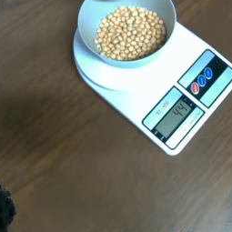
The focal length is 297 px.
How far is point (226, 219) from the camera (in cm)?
36.5
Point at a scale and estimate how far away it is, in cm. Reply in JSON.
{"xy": [142, 95], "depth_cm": 39.5}
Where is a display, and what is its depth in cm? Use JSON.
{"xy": [175, 113], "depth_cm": 39.1}
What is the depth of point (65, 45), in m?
0.449
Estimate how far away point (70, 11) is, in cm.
46.8
